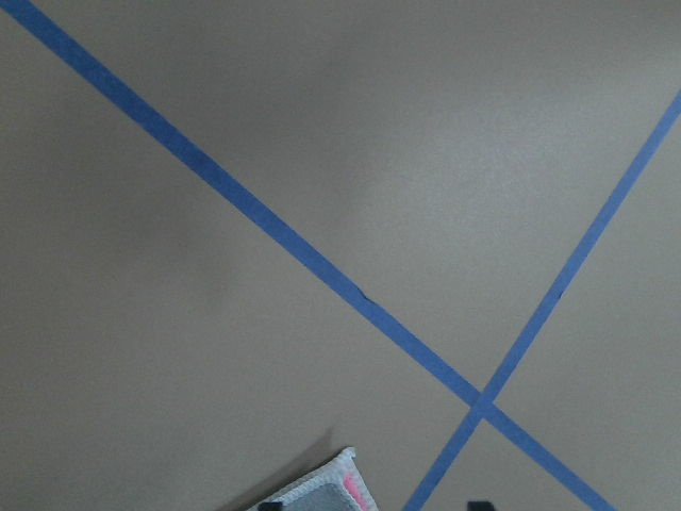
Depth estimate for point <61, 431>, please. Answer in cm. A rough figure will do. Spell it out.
twenty-two centimetres
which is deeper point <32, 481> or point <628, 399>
point <628, 399>
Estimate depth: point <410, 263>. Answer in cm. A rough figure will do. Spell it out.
twenty-seven centimetres
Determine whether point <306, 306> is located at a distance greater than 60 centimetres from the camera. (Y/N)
N
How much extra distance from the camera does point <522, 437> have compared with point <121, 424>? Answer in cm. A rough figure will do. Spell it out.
seven centimetres
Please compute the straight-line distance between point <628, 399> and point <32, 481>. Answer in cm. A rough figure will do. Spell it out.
thirty-four centimetres
